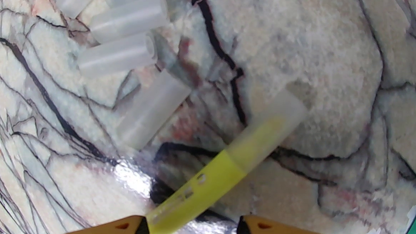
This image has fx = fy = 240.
the yellow marker at pixel [217, 175] up/down from approach axis (gripper frame)	12 millimetres up
left or right from the fingertips to the pale translucent pen cap at pixel [279, 115]	right
the yellow marker at pixel [217, 175] side-to-side offset from the gripper axis	7 millimetres right
end effector approach offset of the pale translucent pen cap at pixel [279, 115]	21 millimetres
gripper advance to level with the yellow marker at pixel [217, 175]	9 millimetres
